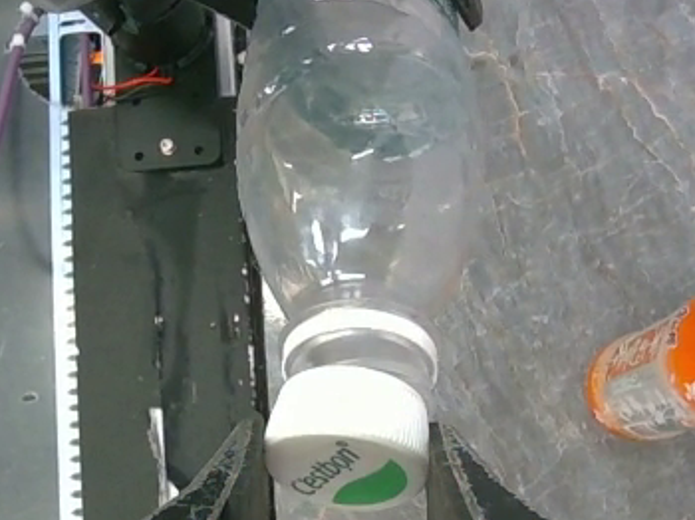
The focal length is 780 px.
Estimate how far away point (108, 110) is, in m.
0.53
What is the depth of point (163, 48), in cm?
49.8
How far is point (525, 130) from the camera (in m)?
0.53
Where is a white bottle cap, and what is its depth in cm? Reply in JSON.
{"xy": [346, 439], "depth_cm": 13.0}
